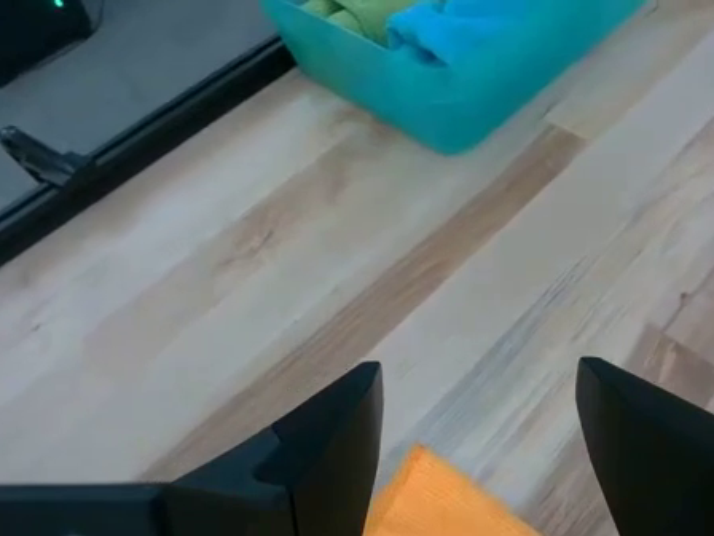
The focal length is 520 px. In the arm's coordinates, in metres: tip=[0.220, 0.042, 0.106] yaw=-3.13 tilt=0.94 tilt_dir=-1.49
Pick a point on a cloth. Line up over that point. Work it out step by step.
Cloth: at (440, 528)
Spot straight below the gripper: (483, 495)
Offset right in the picture ≈ -0.017 m
Offset up in the picture ≈ -0.011 m
Picture right, in the arm's axes = (cos(yaw), sin(yaw)) = (cos(-3.13), sin(-3.13)) = (-1.000, -0.012)
Picture up, in the arm's axes = (-sin(yaw), cos(yaw)) = (0.012, -1.000)
Move = offset right × picture right + offset up × picture up = -0.017 × (-1.000, -0.012) + (-0.011) × (0.012, -1.000) = (0.017, 0.011) m
Target = tip + move = (0.220, 0.042) + (0.017, 0.011) = (0.237, 0.053) m
Length of the move = √(0.017² + 0.011²) = 0.02025 m
Already lined up (within 0.02 m)? 0.02025 ≥ 0.02, so no
